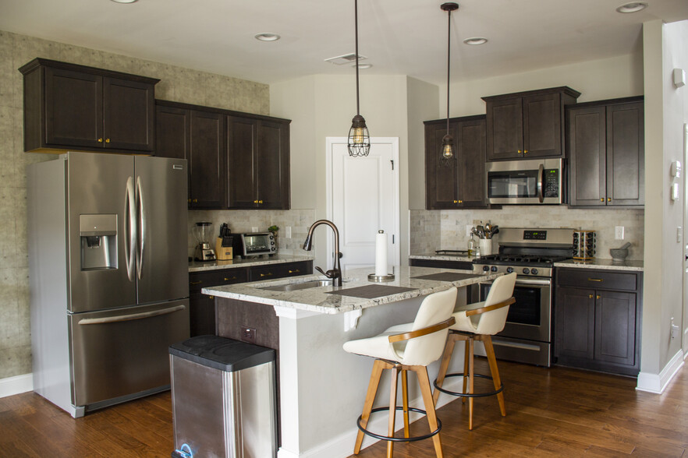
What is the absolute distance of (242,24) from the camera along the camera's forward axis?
13.0 feet

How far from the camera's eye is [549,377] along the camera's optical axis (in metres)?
4.36

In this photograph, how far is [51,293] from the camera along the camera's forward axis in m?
3.80

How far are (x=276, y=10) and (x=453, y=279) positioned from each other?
2.21 meters

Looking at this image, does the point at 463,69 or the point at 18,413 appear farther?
the point at 463,69

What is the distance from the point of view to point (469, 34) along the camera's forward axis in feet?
14.0

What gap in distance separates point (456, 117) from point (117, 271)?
3.84 m

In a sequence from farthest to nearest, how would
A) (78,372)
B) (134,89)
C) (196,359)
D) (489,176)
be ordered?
1. (489,176)
2. (134,89)
3. (78,372)
4. (196,359)

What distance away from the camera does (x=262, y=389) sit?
272 centimetres

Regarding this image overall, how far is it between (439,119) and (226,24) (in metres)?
2.66

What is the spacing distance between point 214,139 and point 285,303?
9.23 ft

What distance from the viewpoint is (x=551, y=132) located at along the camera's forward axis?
4.84 m

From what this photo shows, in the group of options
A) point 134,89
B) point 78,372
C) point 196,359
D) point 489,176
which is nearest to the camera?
point 196,359

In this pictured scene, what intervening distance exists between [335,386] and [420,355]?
570 mm

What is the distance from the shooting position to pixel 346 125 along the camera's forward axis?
5.51m

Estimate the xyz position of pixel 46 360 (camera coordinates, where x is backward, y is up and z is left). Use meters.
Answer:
(-3.92, -0.97, 2.19)

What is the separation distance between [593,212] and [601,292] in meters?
0.97

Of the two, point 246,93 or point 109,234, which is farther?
point 246,93

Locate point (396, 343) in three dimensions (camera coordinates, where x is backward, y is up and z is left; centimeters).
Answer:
(-279, -60, -28)

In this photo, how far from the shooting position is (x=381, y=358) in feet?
8.92

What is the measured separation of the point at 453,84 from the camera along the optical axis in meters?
5.94

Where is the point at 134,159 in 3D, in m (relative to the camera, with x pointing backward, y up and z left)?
(-3.87, 0.51, 1.52)
